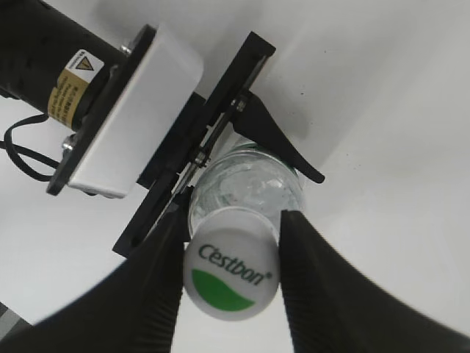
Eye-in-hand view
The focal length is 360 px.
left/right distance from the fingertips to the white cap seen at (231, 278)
0.1 cm to the left
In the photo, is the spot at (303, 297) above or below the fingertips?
below
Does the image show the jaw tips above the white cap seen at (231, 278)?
yes
